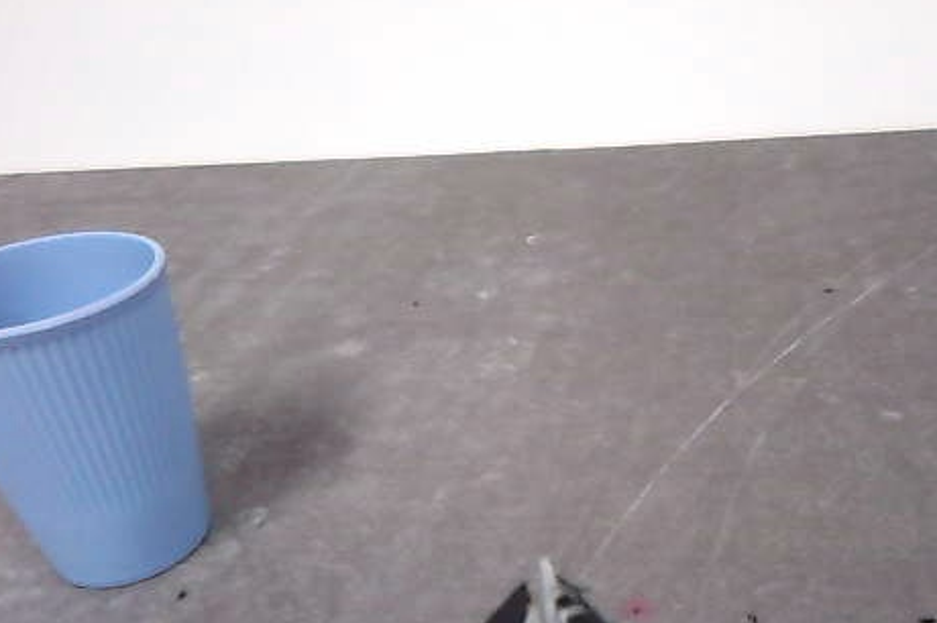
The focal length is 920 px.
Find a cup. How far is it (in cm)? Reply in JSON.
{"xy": [43, 338], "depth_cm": 24.2}
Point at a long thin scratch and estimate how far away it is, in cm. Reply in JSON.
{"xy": [748, 381], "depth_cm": 41.4}
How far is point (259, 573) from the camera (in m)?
0.333
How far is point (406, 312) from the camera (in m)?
0.508
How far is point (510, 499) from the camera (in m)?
0.357
